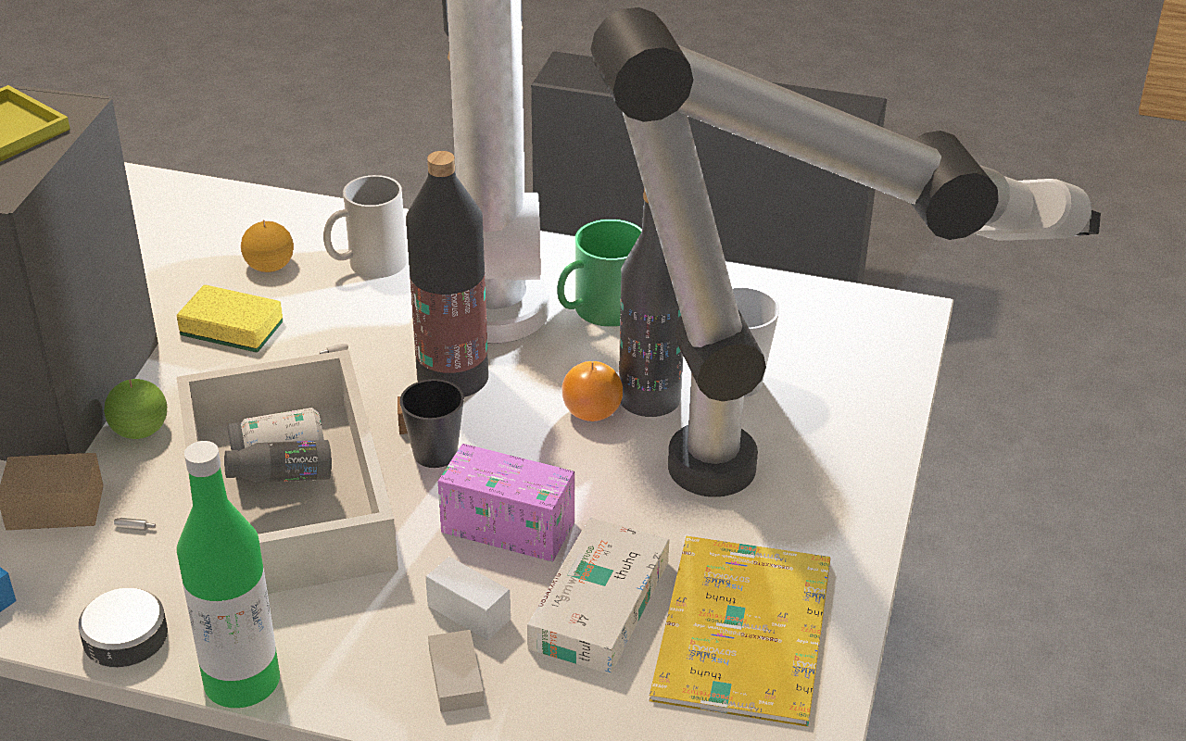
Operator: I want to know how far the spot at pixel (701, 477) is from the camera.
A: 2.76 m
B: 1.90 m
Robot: B
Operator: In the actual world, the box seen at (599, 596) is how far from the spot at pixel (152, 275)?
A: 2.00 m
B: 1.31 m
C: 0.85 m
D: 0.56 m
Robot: C
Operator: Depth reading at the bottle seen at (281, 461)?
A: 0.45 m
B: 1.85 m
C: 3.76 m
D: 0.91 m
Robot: B
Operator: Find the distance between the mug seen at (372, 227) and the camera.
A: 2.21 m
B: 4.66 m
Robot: A
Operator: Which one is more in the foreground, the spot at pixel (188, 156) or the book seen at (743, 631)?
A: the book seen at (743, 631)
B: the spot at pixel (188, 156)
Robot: A
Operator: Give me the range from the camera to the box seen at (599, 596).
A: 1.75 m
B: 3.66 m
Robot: A
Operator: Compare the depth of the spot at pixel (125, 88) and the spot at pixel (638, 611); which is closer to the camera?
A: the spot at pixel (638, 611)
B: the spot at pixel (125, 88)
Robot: A
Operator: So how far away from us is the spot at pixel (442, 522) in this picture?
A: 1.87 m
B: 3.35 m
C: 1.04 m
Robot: A
